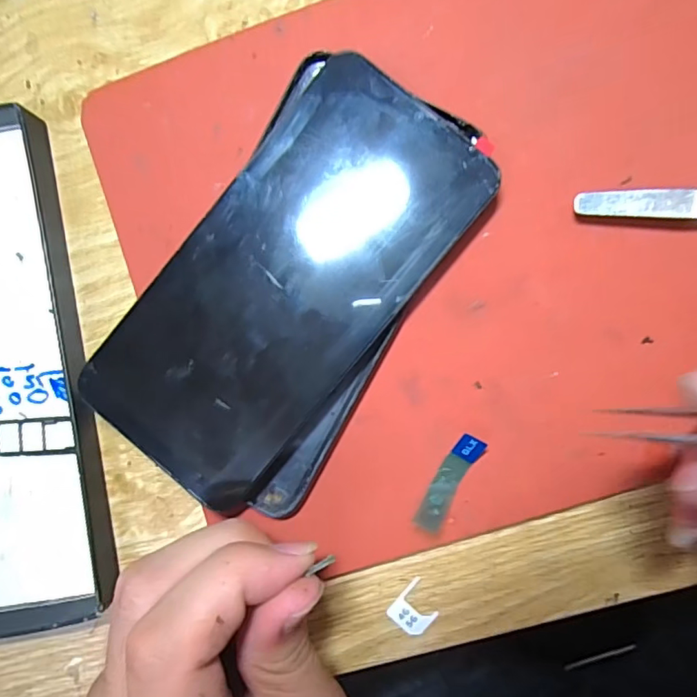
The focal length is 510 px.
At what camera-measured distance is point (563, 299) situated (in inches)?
7.16

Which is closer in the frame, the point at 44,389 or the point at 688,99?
the point at 688,99

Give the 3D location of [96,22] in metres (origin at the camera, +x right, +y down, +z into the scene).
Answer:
(-0.099, -0.128, 0.200)

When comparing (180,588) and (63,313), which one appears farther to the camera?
(63,313)

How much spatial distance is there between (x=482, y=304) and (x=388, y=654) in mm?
136

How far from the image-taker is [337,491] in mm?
188

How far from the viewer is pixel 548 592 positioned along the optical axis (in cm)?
18.8

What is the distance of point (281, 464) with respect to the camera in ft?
0.62

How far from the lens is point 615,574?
186 mm

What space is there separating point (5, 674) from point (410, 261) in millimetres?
229

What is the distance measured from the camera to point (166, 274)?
0.18 m

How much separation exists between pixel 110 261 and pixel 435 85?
0.460 ft

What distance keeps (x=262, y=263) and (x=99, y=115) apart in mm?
89

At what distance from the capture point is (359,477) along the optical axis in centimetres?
18.8

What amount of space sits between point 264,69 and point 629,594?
23.3 centimetres

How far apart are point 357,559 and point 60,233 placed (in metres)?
0.17

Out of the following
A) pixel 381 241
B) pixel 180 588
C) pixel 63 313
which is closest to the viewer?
pixel 180 588

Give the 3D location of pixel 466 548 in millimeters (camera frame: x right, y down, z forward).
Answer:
(44, 75, 191)

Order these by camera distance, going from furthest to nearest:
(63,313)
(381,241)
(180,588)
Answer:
(63,313) → (381,241) → (180,588)

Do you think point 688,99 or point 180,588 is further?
point 688,99

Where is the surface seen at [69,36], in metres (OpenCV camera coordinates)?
(-0.109, -0.122, 0.200)

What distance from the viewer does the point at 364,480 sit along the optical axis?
7.39 inches

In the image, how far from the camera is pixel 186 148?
0.19 metres
